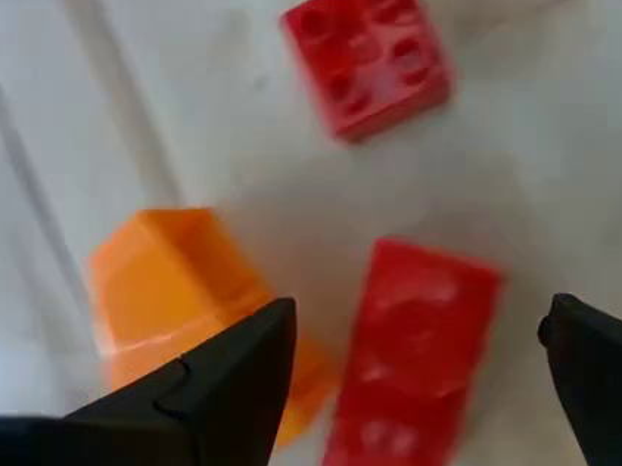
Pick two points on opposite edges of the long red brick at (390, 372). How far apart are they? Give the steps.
Real span: about 2.7 cm
Endpoints: (347, 362), (469, 392)
Span in the image = sqrt((469 - 347)^2 + (392 - 362)^2) = 126 px
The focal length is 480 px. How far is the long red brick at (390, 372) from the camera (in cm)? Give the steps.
Distance = focal length * real span / span in the image = 480 * 2.7 / 126 = 10.3 cm
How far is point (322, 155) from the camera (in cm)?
13.2
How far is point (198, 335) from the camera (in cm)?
10.7
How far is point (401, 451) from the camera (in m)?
0.10
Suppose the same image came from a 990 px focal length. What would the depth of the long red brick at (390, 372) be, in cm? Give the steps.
Distance = focal length * real span / span in the image = 990 * 2.7 / 126 = 21.2 cm
